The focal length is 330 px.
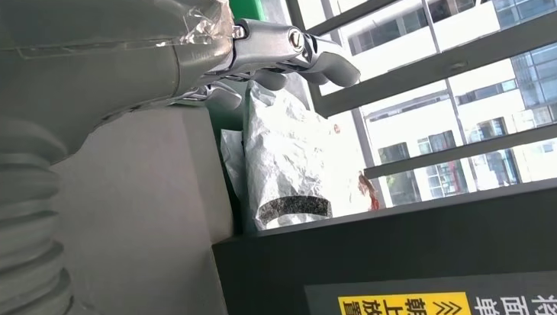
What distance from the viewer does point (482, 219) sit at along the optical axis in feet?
0.721

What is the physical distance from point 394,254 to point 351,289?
0.160 ft

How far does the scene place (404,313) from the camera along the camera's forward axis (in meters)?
0.248

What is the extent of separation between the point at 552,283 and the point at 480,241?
0.045m

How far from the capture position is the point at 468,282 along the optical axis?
0.738 feet

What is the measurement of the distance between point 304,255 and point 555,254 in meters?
0.174

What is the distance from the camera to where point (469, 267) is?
0.225m

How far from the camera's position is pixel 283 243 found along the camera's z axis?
0.982 ft

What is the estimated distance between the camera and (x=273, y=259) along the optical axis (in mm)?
305

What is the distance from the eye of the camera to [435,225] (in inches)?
9.24

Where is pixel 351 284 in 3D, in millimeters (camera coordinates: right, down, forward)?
(60, 105, 268)

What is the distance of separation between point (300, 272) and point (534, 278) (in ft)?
0.556

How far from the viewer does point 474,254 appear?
223 mm

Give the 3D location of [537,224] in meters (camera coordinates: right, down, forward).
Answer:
(0.164, 0.043, 0.205)

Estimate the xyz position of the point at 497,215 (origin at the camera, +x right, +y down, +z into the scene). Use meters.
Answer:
(0.145, 0.039, 0.215)

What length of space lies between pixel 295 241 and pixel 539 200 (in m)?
0.180

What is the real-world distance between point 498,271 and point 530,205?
0.158 feet

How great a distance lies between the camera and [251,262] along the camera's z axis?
0.318 m
